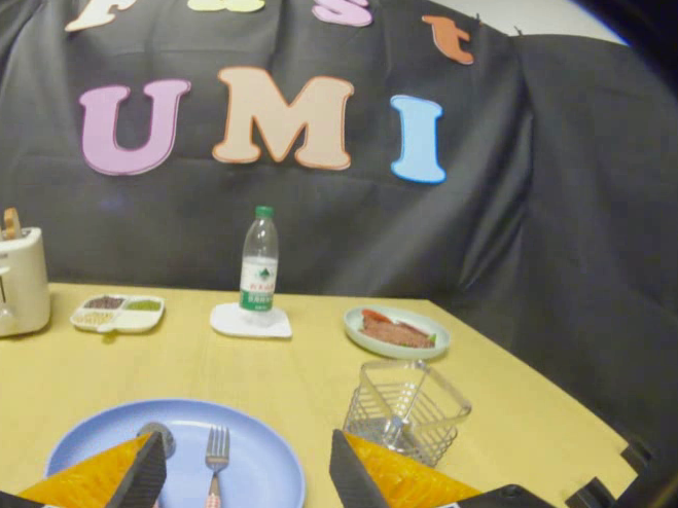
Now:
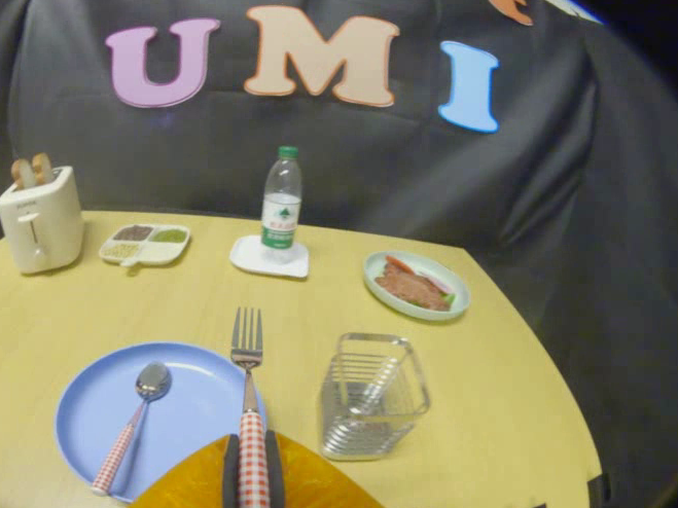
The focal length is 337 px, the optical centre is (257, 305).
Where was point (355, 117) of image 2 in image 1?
[315, 182]
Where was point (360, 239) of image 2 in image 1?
[331, 301]
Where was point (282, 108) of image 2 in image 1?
[247, 176]
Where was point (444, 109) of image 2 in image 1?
[397, 165]
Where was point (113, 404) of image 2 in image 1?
hidden
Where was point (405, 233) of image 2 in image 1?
[371, 293]
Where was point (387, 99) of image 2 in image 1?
[344, 161]
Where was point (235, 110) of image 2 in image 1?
[201, 179]
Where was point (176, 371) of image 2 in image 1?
[177, 429]
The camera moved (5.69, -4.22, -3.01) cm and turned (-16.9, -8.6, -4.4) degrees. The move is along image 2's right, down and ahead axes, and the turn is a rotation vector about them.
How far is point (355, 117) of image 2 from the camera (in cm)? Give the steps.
Same point in image 1: (315, 182)
Lens distortion: too large to triangulate
Depth by eye ≈ 64.6 cm
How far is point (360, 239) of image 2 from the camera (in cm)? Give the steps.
Same point in image 1: (331, 301)
Lens distortion: too large to triangulate
Depth by eye ≈ 72.8 cm
